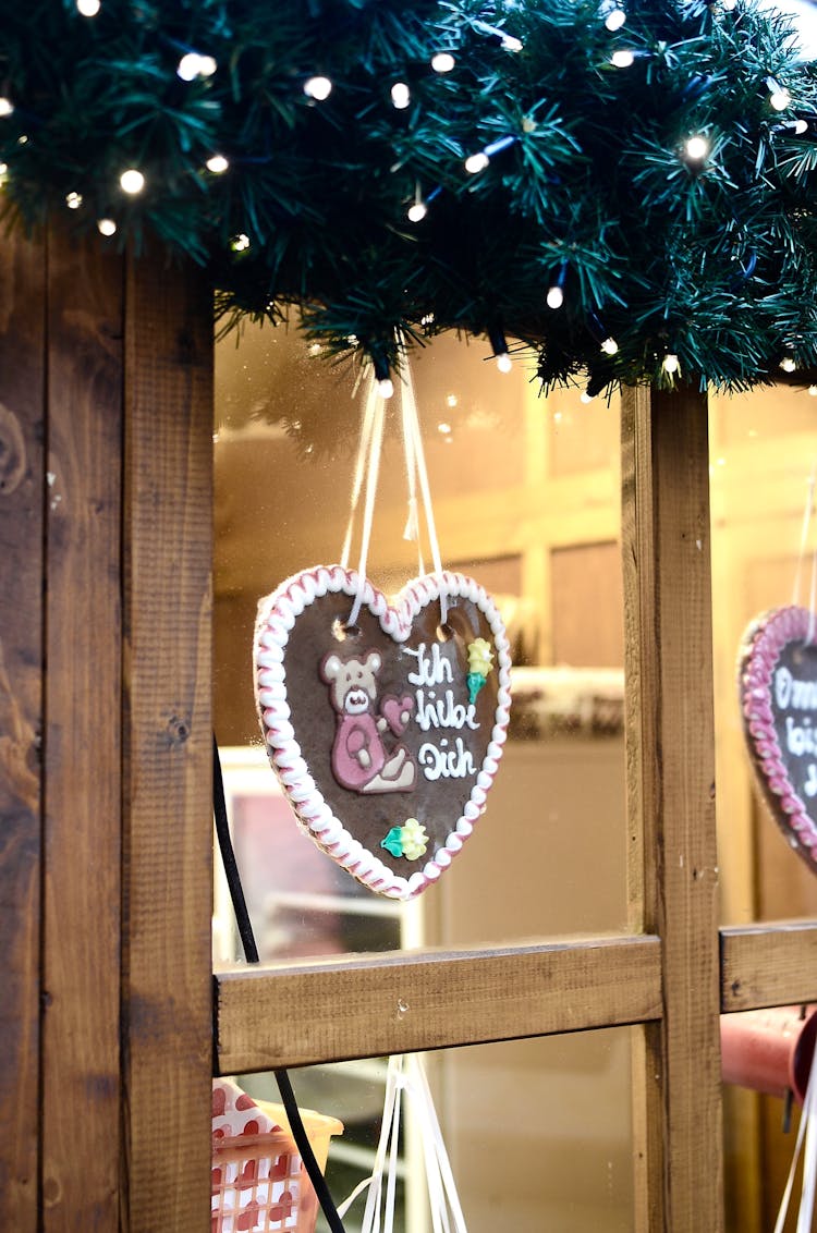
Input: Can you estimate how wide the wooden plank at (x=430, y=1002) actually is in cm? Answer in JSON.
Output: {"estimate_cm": 5.3}
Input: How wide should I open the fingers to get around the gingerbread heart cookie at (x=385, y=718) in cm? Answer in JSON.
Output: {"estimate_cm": 19.2}
